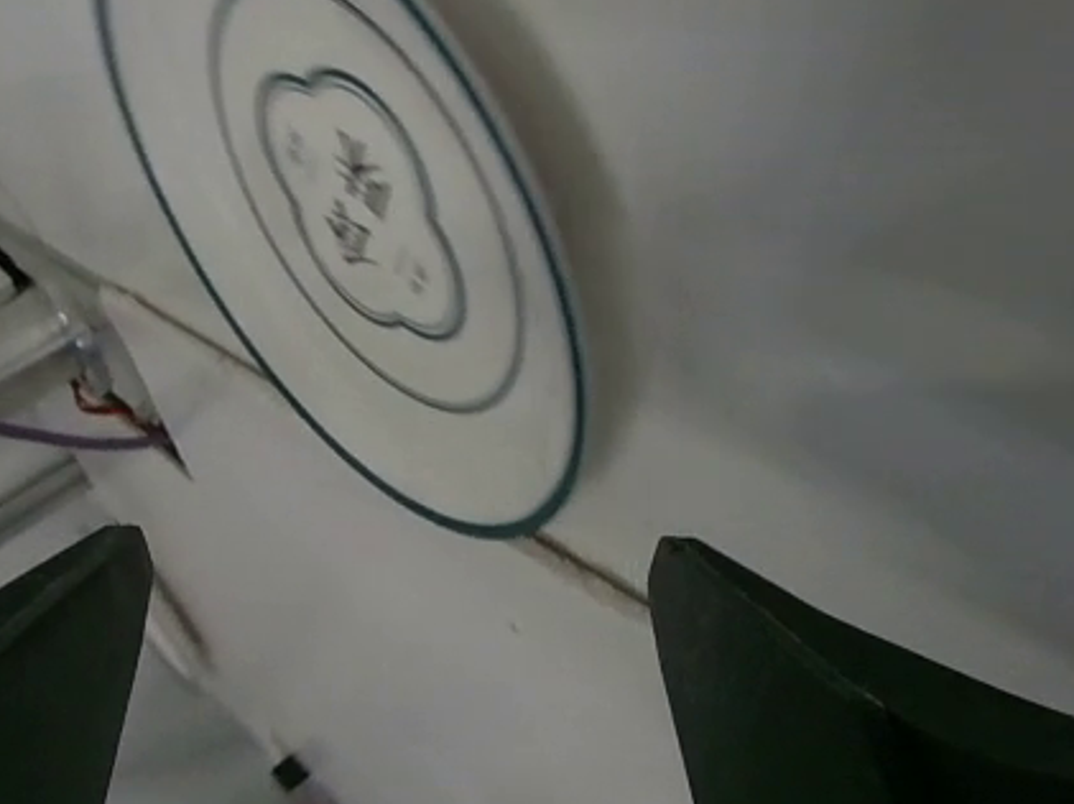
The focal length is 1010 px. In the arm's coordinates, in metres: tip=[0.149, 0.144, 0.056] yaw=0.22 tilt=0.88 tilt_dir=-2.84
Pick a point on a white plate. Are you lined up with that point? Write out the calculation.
White plate: at (338, 174)
Where the gripper would land if lowered vertically: (706, 323)
Gap right in the picture ≈ -0.105 m
Gap up in the picture ≈ -0.032 m, ignoring height (the point only appears above the landing spot because of the viewpoint)
Picture right, in the arm's axes = (cos(yaw), sin(yaw)) = (cos(0.22), sin(0.22)) = (0.976, 0.218)
Picture up, in the arm's axes = (-sin(yaw), cos(yaw)) = (-0.218, 0.976)
Move = gap right × picture right + gap up × picture up = -0.105 × (0.976, 0.218) + (-0.032) × (-0.218, 0.976) = (-0.096, -0.054) m
Target = tip + move = (0.149, 0.144) + (-0.096, -0.054) = (0.053, 0.090) m
Length of the move = √((-0.096)² + (-0.054)²) = 0.110 m
Lined up (within 0.02 m)? 0.110 ≥ 0.02, so no
